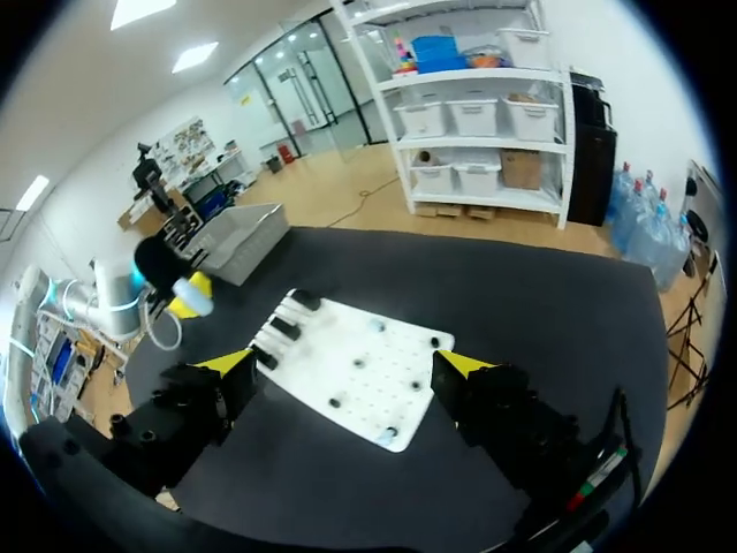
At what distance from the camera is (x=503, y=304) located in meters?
0.286

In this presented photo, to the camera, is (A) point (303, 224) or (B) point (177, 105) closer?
(A) point (303, 224)

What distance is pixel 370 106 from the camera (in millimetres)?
3067

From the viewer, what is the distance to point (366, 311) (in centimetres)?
36.3

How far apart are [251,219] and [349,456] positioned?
71.0cm

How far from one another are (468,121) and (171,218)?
2.756 m

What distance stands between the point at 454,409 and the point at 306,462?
25.0cm

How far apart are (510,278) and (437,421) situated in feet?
0.748

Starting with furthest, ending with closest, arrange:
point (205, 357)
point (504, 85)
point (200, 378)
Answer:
point (504, 85), point (205, 357), point (200, 378)

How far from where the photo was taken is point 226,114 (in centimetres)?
355.7

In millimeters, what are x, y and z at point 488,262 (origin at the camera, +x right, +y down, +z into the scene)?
(214, -11, 345)

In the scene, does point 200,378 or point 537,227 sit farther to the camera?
point 537,227

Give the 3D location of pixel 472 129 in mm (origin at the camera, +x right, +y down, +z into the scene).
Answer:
(682, -800, 1111)

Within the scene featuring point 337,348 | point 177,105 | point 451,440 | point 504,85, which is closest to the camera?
point 451,440

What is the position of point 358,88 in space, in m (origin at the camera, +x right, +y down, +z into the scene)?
(0.069, -2.581, 2.779)

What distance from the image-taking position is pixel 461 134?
1.189m

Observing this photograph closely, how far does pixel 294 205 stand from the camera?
269.3 centimetres

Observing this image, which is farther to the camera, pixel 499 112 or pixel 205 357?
pixel 499 112

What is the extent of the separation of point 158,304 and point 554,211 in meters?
1.827

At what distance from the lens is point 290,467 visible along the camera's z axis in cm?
22.1

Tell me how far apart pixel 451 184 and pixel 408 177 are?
1.055ft

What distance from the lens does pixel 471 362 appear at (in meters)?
0.086

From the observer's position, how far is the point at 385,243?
1.515 ft
